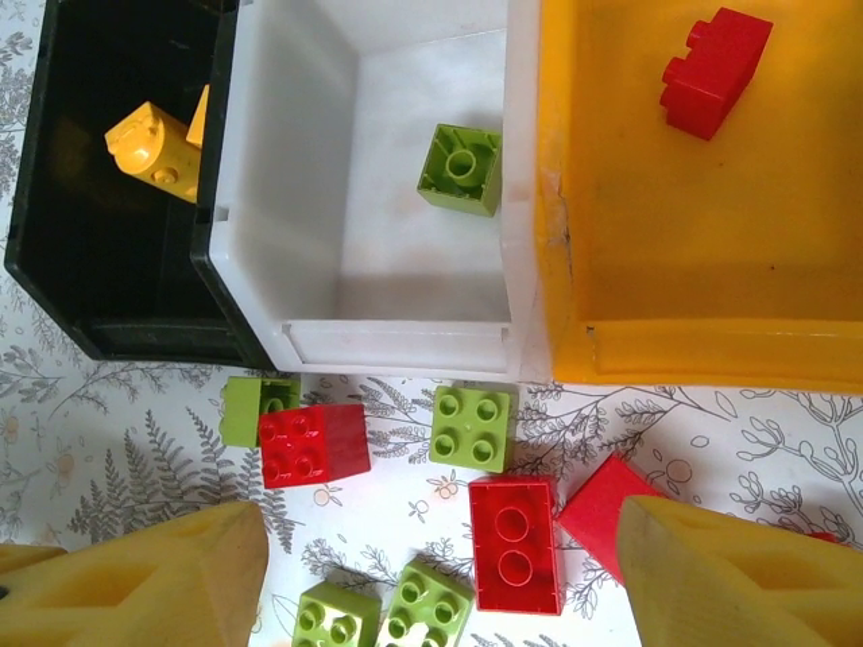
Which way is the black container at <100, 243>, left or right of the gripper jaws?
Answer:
left
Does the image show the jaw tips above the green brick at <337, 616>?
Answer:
yes
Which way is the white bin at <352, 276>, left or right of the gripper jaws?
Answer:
left
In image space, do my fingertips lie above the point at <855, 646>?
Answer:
yes
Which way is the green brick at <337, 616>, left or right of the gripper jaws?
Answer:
left
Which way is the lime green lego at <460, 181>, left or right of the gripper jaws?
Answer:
right
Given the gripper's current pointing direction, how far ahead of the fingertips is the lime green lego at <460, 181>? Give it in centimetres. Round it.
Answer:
16 centimeters
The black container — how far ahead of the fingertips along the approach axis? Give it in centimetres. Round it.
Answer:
20 centimeters
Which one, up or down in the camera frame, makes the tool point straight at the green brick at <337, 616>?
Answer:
down
